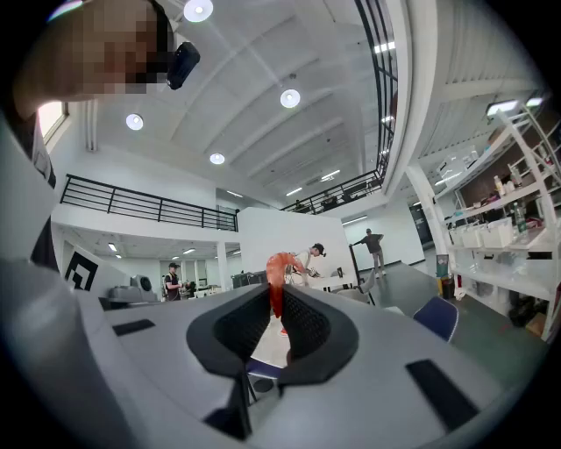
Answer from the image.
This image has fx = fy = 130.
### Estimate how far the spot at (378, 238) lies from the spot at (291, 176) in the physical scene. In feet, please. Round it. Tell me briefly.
About 19 feet apart.

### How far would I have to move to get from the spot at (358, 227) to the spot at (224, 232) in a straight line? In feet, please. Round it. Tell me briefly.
Around 19 feet, point to point.

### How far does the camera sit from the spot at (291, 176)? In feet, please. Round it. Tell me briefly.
25 feet, roughly.

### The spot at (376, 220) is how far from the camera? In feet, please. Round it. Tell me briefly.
Around 16 feet.

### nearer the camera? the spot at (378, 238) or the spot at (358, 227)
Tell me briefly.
Going with the spot at (378, 238).

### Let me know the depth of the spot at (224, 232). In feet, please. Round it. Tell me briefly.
The spot at (224, 232) sits about 16 feet away.

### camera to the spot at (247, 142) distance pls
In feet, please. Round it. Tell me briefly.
17 feet or so.

